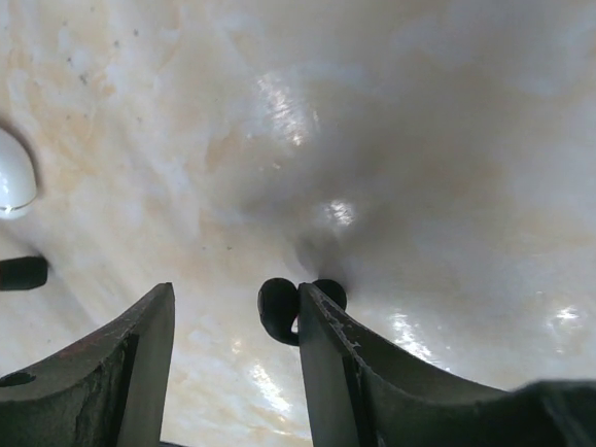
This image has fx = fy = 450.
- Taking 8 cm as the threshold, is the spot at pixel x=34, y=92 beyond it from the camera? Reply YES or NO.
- YES
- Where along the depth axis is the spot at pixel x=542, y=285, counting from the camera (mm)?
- 121 mm
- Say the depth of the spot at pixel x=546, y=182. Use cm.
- 10.7 cm
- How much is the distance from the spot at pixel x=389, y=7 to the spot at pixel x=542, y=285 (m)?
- 0.079 m
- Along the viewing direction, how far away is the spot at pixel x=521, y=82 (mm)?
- 98 mm
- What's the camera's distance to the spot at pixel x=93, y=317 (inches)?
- 10.1 in
